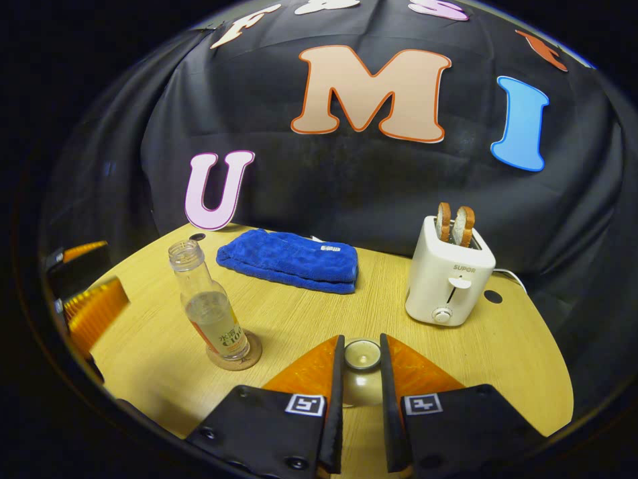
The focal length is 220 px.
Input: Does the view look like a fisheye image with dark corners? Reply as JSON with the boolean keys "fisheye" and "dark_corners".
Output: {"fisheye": true, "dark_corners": true}
Input: What distance is the folded blue cloth @ (290,259) from the camera at? (Unit: inches) Round it.
Output: ~20 inches
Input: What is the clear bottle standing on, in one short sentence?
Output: The bottle is standing on a round brown coaster.
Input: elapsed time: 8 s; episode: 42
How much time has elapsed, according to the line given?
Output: 8 seconds
Input: Camera-wise, pixel (325,350) or the point @ (210,311), which is closer?
Output: Pixel (325,350)
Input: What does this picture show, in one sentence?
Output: A gripper reaches over a wooden table holding a white toaster with bread, a folded blue towel and a clear bottle, with large colourful letters on a black cloth behind.
